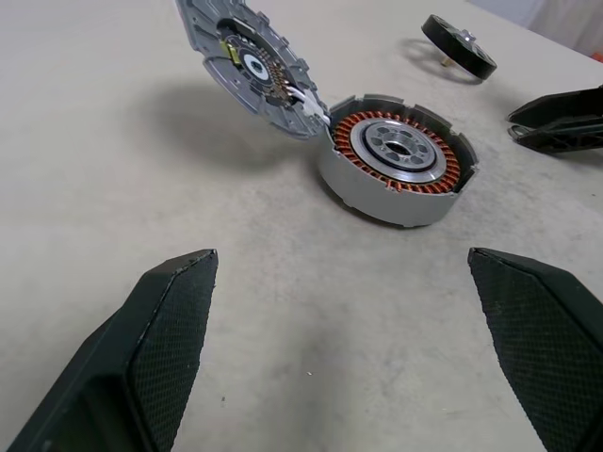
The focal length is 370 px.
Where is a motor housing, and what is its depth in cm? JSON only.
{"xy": [250, 69], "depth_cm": 17.6}
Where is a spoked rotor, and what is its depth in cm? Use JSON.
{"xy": [401, 152], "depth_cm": 20.7}
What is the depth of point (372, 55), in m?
0.333
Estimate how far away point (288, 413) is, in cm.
12.5
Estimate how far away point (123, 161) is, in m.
0.182
